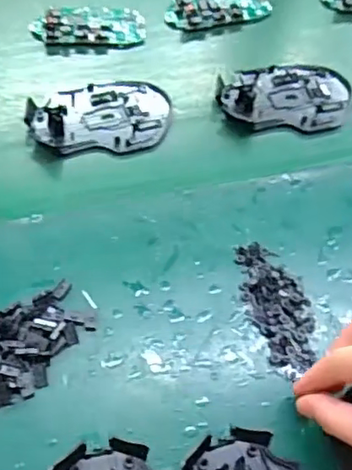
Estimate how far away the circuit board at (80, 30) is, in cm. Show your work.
Opposite edges: (28, 25), (146, 29)
Actual size: about 10.4 cm
Size in the image = sqrt((146 - 28)^2 + (29 - 25)^2) = 118 px
Focal length: about 590 px
Depth = focal length * actual size / size in the image = 590 * 10.4 / 118 = 52.0 cm
